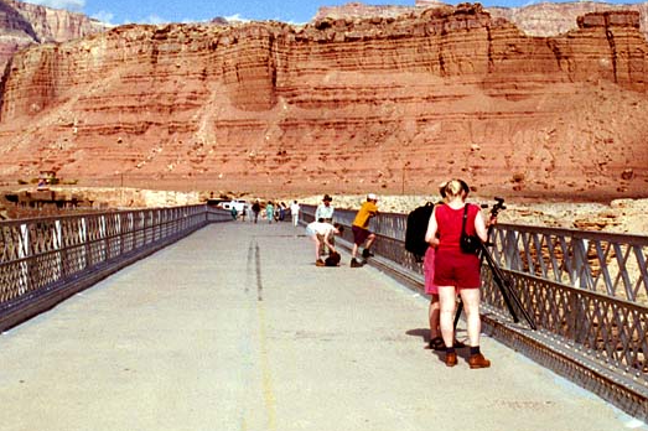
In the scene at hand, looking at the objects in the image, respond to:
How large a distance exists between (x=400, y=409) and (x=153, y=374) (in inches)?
105

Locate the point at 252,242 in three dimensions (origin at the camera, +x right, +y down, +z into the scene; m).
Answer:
(-2.63, 0.98, 41.31)

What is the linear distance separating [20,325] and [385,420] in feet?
24.2

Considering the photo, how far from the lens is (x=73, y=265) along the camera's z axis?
67.9 ft

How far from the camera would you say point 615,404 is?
899 cm

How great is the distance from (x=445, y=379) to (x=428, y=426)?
2250 mm

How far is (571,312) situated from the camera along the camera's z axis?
36.8 ft

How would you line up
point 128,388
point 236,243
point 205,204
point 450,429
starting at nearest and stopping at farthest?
point 450,429, point 128,388, point 236,243, point 205,204

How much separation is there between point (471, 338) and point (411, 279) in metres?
9.66

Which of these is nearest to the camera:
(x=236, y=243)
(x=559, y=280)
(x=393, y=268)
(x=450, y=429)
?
(x=450, y=429)

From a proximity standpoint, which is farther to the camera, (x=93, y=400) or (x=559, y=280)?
(x=559, y=280)

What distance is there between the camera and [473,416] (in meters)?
8.51

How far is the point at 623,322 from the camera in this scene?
9561 mm

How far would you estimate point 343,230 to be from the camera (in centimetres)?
3832

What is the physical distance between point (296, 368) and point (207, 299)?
24.7 feet

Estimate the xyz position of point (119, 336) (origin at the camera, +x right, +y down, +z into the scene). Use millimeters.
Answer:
(-2402, 1420, 13171)

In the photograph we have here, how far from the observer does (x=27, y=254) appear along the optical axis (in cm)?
1642

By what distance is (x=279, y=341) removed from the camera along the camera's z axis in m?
12.8

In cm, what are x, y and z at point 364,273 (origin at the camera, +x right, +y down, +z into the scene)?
(90, 128, 2515)

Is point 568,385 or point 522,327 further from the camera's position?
point 522,327

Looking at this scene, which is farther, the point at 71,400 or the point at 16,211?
the point at 16,211

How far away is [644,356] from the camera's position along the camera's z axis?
8818mm

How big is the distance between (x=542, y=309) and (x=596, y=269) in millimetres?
17078
